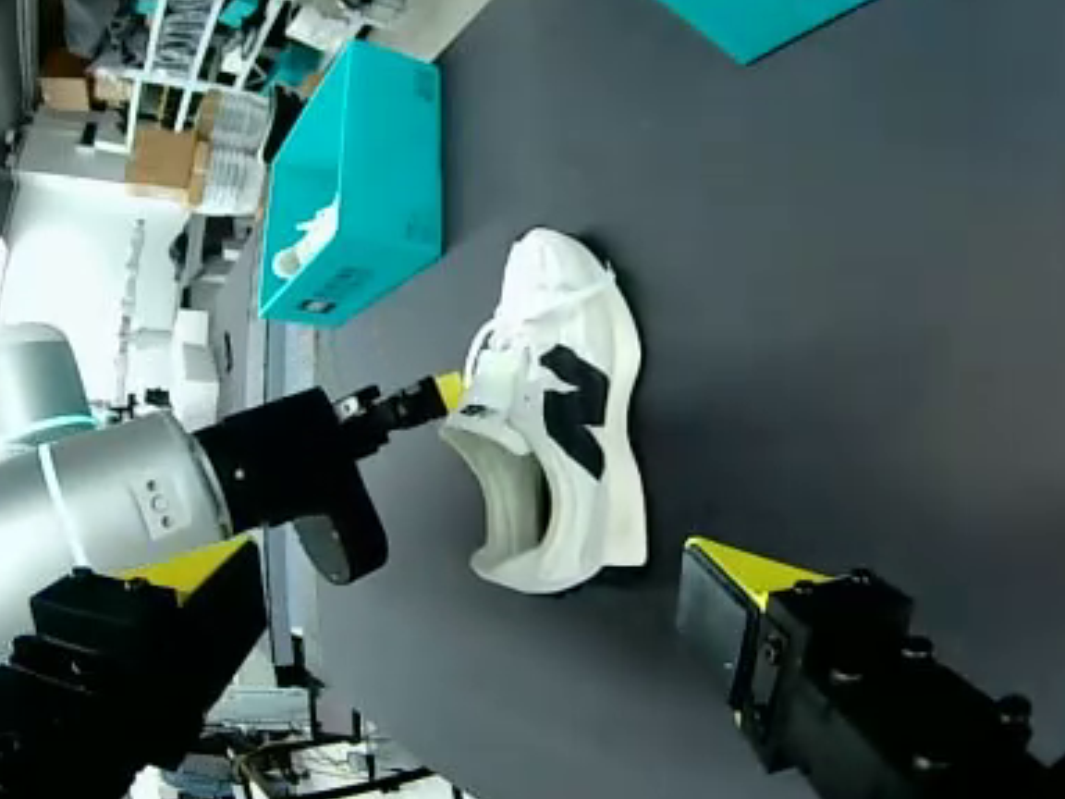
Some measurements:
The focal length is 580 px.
Query: If the shoe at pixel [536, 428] stays put and the shoebox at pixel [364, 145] is nudged so they touch, which way is the shoebox nudged, left or right, as the camera sees it?
Result: right
Query: Suppose the shoebox slid a tiny bit right within the picture. Would its on-screen distance from the shoe grow?
Result: no
